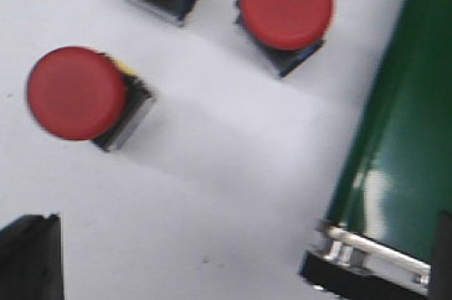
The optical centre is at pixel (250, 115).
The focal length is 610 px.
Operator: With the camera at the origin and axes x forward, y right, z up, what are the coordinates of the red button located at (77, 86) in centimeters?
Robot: (24.0, -6.8, 1.1)
